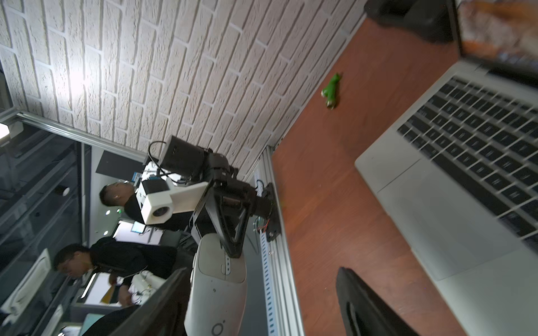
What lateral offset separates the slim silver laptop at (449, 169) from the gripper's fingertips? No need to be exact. Around 25 centimeters to the right.
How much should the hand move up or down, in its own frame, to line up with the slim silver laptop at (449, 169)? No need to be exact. The gripper should go 3 centimeters down.
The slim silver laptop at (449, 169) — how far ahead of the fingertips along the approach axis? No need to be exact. 16 centimeters more.
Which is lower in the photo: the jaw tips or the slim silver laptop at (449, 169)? In the photo, the jaw tips appear lower than the slim silver laptop at (449, 169).
